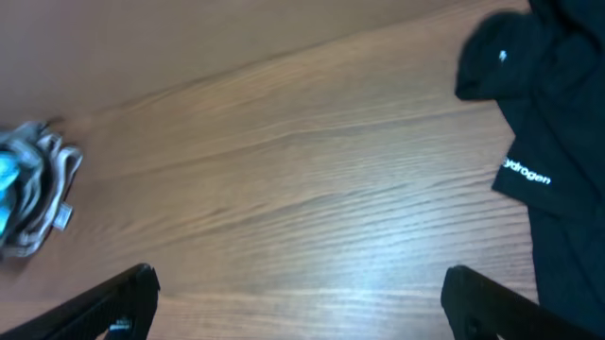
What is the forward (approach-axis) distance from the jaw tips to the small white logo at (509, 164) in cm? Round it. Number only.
24
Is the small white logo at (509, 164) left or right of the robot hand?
right
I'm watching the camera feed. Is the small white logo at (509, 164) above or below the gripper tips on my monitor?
above
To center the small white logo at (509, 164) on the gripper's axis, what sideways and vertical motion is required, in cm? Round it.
right 23; down 7
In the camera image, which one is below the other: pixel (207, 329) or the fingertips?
pixel (207, 329)
